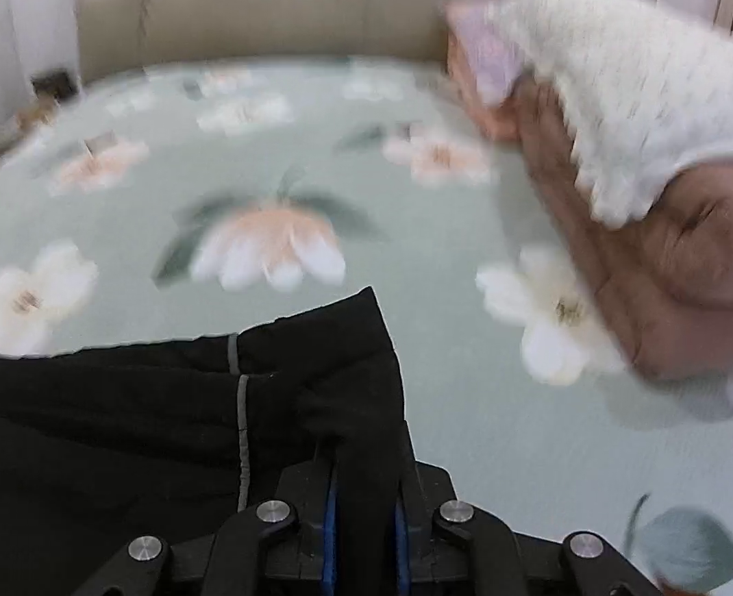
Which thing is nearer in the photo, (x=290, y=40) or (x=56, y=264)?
(x=56, y=264)

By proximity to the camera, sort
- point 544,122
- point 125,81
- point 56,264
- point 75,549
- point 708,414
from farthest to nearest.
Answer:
point 125,81, point 544,122, point 56,264, point 708,414, point 75,549

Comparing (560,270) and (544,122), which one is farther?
(544,122)

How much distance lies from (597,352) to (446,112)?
57.9 cm

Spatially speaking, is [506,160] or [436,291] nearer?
[436,291]

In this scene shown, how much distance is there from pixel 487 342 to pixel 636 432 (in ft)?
0.495

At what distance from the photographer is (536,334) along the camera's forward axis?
35.2 cm

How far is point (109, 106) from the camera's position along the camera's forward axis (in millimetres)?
814

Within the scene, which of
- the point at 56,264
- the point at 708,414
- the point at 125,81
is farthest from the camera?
the point at 125,81

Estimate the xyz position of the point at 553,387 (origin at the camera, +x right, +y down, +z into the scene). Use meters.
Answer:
(0.150, 0.070, 0.312)

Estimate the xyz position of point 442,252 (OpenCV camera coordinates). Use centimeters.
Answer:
(7.8, -4.7, 42.8)

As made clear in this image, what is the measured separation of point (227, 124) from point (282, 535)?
72.7cm

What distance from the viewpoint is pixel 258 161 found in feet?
1.835

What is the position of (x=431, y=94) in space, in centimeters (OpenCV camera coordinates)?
(13.7, -43.5, 82.3)

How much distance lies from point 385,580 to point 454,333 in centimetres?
27.6

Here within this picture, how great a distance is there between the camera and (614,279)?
39.1 cm

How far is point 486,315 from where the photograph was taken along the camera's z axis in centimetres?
36.6

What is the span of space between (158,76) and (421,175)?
91.3 centimetres

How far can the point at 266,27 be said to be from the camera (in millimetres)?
1013

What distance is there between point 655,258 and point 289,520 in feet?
1.284

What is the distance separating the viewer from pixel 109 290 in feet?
1.203

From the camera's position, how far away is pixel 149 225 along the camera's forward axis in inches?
17.64

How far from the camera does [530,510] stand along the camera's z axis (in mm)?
238
